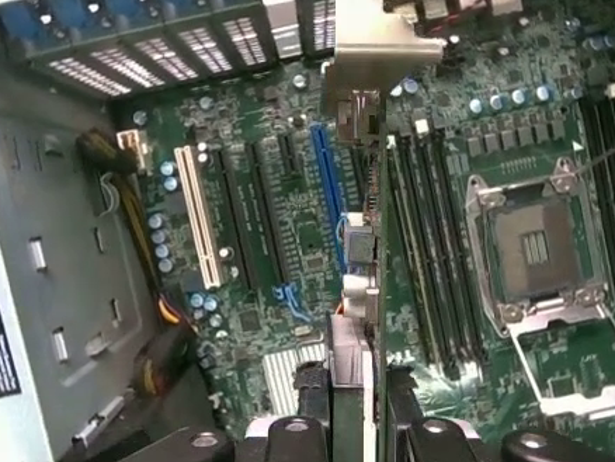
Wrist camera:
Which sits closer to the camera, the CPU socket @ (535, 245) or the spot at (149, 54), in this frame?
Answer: The spot at (149, 54)
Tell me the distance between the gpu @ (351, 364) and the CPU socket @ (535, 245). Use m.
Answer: Roughly 0.237 m
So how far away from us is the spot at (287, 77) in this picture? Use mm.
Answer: Roughly 337 mm
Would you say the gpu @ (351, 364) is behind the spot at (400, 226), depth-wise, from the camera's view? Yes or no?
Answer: No
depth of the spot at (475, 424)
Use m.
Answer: Roughly 0.347 m
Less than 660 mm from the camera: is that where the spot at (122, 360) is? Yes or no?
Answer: Yes
